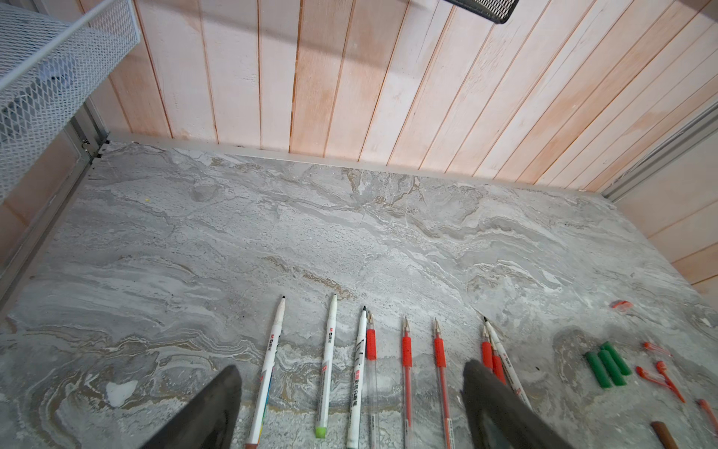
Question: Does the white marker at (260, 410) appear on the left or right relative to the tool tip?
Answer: Relative to the end effector, the white marker at (260, 410) falls on the left.

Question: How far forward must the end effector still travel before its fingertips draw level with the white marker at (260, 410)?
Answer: The forward distance from the fingertips along the tool axis to the white marker at (260, 410) is 7 cm.

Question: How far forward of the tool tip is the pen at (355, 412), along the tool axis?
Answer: The pen at (355, 412) lies ahead of the gripper tips, along the gripper axis, by 8 cm.

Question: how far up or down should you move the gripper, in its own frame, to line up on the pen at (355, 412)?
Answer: In gripper coordinates, the vertical correction needed to align with the pen at (355, 412) is 16 cm down.

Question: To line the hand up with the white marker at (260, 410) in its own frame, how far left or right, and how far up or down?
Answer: Aligning the claw with the white marker at (260, 410) in gripper coordinates takes 8 cm to the left and 15 cm down.

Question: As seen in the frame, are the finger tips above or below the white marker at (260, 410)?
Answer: In the frame, the finger tips are above the white marker at (260, 410).

